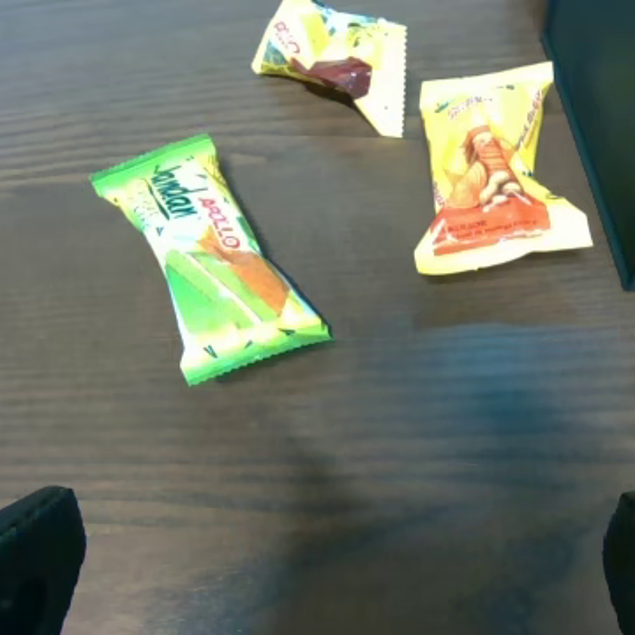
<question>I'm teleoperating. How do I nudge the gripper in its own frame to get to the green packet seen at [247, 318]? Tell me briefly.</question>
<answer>Move 3.3 cm left, 2.1 cm down and 12.0 cm forward.</answer>
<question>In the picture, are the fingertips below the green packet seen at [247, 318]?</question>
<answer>Yes.</answer>
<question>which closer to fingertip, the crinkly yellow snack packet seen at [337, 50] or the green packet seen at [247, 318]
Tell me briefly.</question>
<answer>The closer one is the green packet.</answer>
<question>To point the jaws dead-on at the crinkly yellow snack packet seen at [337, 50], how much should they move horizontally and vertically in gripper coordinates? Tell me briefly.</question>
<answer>The gripper should go 0.1 cm left and 6.7 cm up.</answer>
